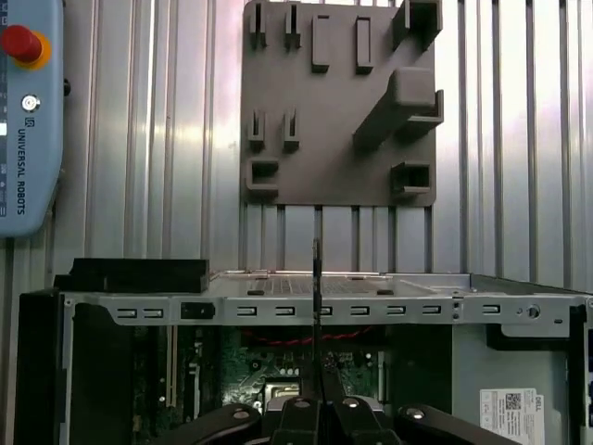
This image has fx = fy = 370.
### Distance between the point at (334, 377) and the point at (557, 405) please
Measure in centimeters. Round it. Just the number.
19

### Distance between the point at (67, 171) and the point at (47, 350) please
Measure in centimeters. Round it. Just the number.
23

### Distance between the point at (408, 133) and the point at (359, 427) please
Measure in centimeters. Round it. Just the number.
34

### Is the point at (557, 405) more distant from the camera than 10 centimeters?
Yes.

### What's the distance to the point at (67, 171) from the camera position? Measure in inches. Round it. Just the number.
15

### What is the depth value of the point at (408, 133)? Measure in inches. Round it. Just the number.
15

